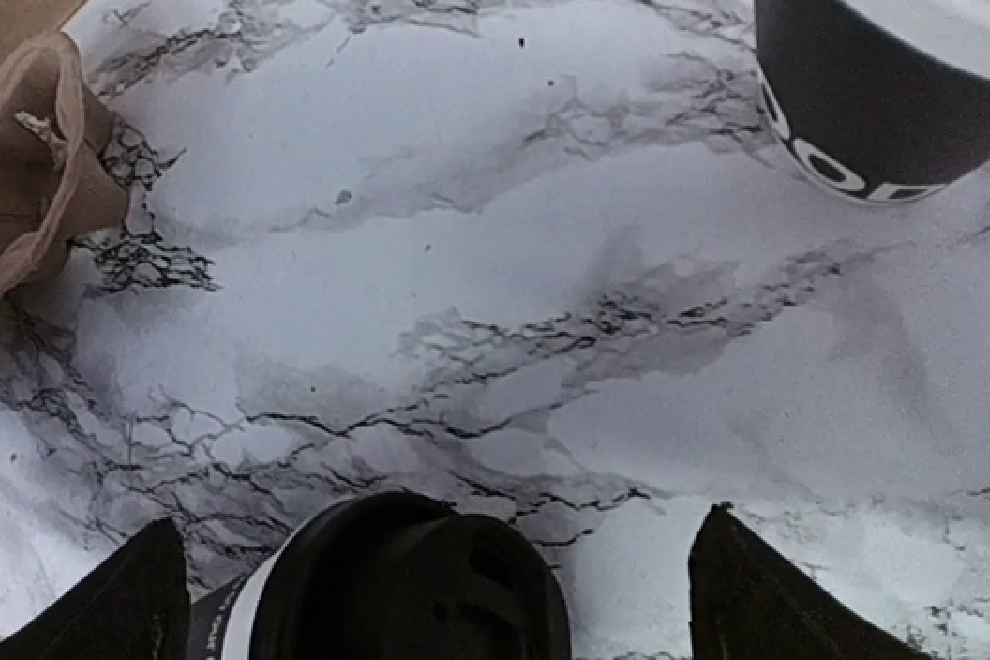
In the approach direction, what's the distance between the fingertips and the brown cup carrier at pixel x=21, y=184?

~0.182 metres

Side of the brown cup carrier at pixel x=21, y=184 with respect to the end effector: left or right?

left

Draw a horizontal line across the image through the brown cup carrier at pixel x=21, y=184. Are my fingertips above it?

no

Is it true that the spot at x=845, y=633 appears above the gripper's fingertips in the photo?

no

